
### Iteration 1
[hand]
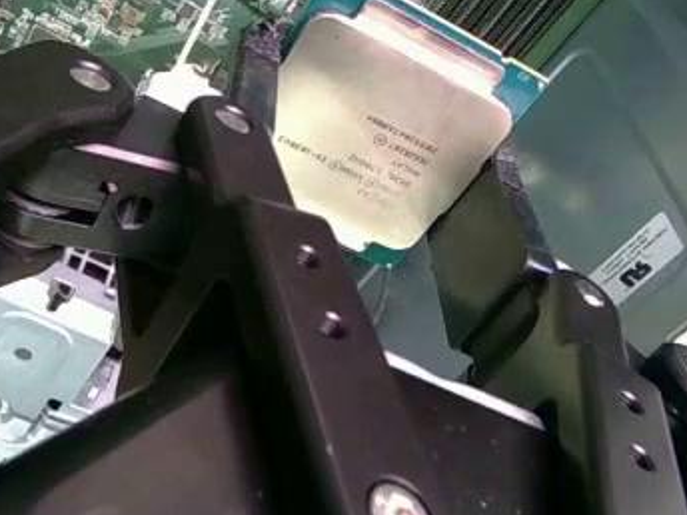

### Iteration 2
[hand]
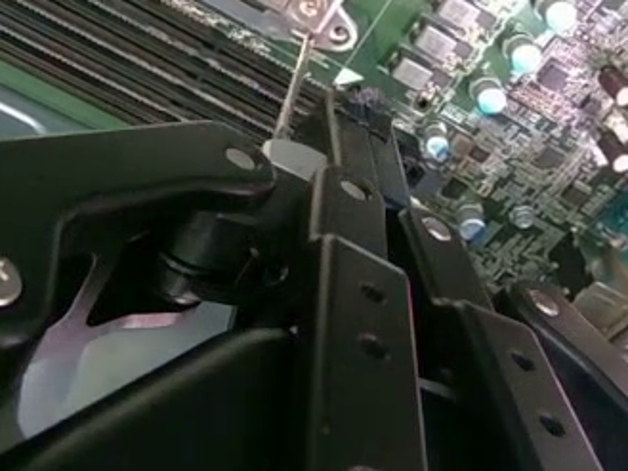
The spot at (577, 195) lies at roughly 23.6 cm from the camera.
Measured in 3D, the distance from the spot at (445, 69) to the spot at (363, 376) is 14.8 cm.
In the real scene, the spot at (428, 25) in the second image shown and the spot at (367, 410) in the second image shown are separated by 14.4 cm, point to point.
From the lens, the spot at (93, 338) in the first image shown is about 27.3 cm away.
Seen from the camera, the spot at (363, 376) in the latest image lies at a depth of 7.9 cm.
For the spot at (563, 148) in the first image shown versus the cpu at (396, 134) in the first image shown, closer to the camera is the cpu at (396, 134) in the first image shown.
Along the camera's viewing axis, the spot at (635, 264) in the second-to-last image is 21.3 cm out.
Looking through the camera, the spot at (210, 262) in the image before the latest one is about 9.2 cm away.
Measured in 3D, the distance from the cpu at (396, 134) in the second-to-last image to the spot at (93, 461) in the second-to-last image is 9.5 cm.
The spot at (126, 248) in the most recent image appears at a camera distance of 11.0 cm.
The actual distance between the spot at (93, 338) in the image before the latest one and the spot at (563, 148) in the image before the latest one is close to 17.3 cm.
